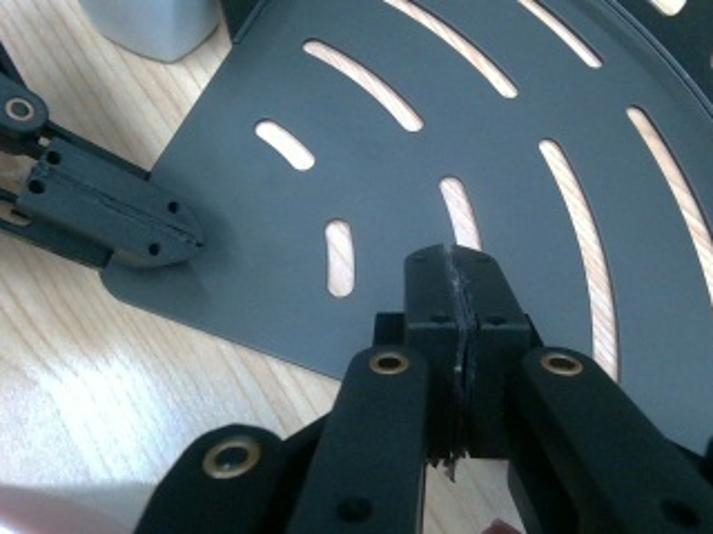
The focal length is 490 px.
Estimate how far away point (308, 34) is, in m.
0.18
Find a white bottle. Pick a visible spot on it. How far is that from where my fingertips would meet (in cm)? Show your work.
Where the fingertips would meet: at (436, 294), depth: about 11.2 cm
White bottle: at (161, 27), depth: about 15.8 cm
Ahead = object depth - fingertip depth = 15.8 - 11.2 = 4.6 cm
Right of the fingertips: about -8.7 cm
Down from the fingertips: about -8.5 cm
Straight-line distance = sqrt(ahead^2 + right^2 + down^2) = sqrt(4.6^2 + (-8.7)^2 + (-8.5)^2) = 13.0 cm
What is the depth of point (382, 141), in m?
0.17
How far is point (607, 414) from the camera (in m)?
0.06
